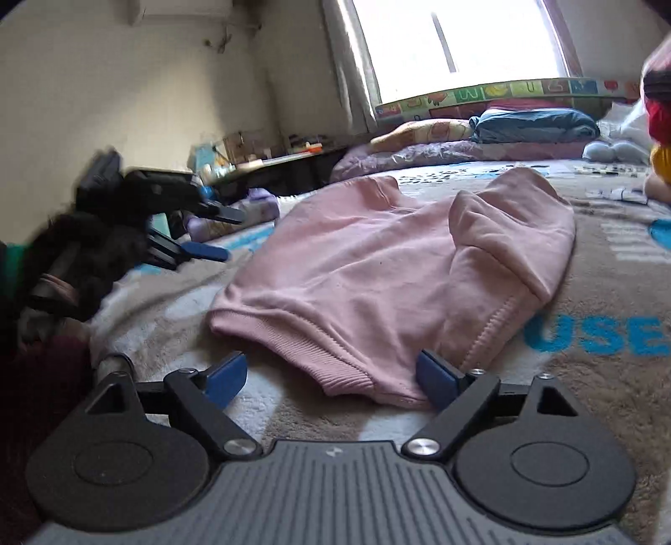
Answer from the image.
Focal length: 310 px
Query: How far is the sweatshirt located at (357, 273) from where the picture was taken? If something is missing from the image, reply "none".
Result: 9 inches.
